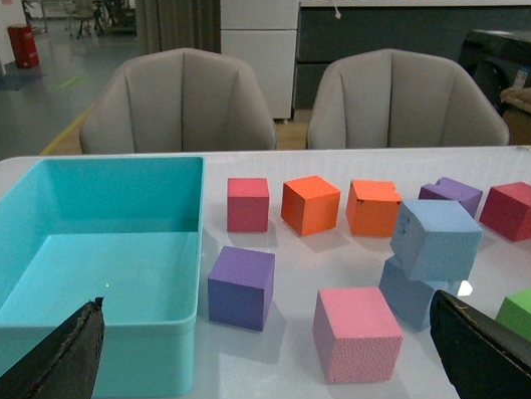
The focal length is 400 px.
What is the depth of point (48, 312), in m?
0.450
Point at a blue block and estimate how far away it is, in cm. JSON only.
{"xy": [435, 240], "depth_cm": 36.7}
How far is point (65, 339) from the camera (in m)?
0.082
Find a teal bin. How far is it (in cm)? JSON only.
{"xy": [86, 229], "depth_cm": 59.3}
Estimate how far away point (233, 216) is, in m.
0.564
